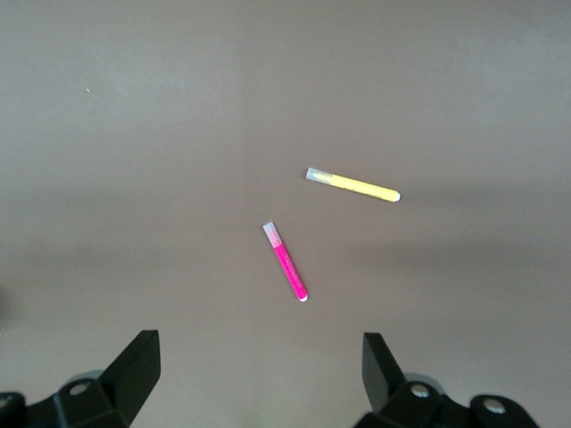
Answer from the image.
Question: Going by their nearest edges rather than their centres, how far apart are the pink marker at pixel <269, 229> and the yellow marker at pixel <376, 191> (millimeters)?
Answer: 82

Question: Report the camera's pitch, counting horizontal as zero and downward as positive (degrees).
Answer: 74

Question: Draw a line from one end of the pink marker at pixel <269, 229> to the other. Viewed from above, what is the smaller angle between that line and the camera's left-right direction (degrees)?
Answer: 64

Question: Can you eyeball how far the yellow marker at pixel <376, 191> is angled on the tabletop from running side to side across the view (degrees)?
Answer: 14

